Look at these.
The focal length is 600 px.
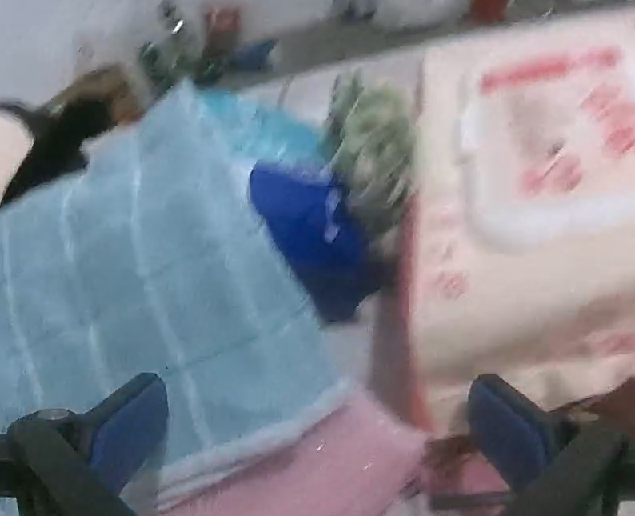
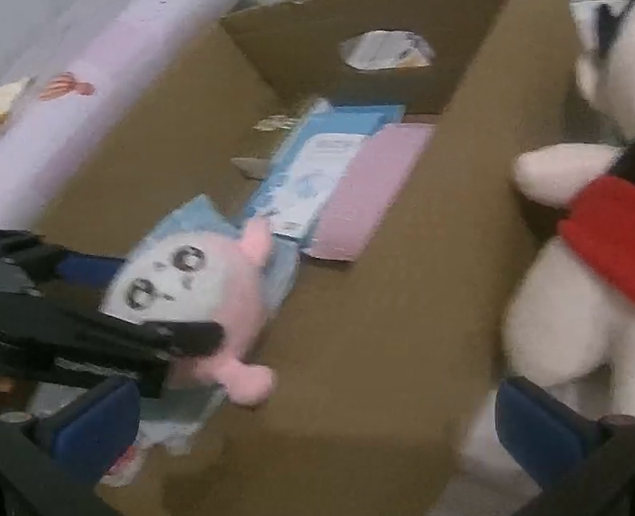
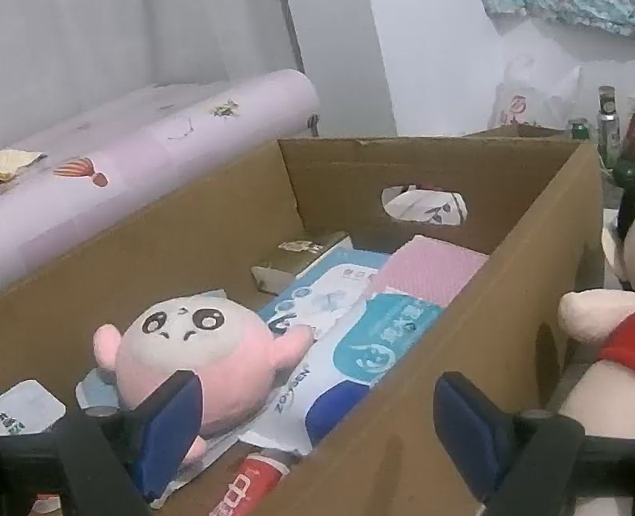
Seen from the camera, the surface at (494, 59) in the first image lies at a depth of 0.197 m.
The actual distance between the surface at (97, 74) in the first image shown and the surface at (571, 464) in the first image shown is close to 1.507 m.
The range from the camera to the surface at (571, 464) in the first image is 0.077 m.
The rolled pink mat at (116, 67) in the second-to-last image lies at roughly 0.826 m from the camera.
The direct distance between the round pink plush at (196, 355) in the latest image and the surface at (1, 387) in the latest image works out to 0.145 m.
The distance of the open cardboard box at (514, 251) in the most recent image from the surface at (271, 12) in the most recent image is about 1.437 m.
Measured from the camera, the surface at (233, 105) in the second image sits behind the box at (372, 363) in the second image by 0.264 m.
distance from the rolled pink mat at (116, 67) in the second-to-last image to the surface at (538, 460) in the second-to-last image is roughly 0.865 m
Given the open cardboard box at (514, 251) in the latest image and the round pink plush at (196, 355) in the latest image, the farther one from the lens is the round pink plush.
